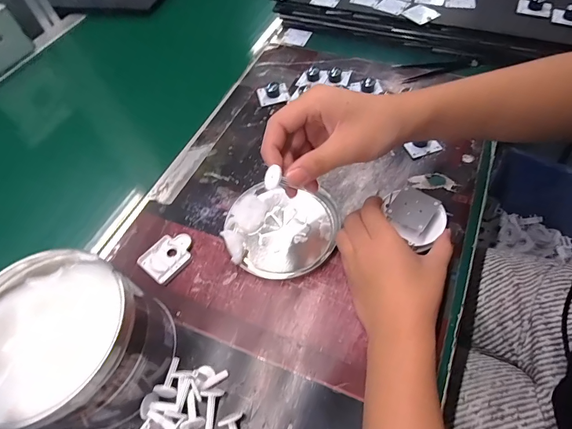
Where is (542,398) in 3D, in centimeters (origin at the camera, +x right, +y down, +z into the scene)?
(33.4, 24.0, 42.3)

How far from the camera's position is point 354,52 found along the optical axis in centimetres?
61.3

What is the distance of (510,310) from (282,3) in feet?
2.03

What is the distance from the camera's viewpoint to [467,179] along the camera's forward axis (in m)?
0.41

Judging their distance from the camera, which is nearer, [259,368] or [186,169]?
[259,368]

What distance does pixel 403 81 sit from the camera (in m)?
0.53

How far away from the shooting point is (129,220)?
43.3 centimetres

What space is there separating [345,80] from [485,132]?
26.3 cm

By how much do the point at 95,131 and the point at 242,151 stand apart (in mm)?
565

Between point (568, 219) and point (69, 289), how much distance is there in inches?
50.82

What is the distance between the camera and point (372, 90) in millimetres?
510

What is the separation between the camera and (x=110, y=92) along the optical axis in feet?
2.84

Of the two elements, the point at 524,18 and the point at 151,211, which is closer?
the point at 151,211

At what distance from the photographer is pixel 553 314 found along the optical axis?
1.533 ft

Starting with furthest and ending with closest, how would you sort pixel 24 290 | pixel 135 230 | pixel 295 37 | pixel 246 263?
1. pixel 295 37
2. pixel 135 230
3. pixel 246 263
4. pixel 24 290

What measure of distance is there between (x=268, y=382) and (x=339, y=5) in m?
0.57

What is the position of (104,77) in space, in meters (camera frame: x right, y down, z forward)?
(-0.409, -0.309, 0.829)

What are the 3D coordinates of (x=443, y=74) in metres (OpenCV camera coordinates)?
(0.241, -0.214, 0.528)

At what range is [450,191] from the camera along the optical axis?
1.341ft

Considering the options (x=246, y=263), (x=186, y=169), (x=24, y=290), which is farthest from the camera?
(x=186, y=169)

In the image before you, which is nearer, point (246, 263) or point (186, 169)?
point (246, 263)

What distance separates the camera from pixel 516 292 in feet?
1.64

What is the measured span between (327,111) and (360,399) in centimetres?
24.9
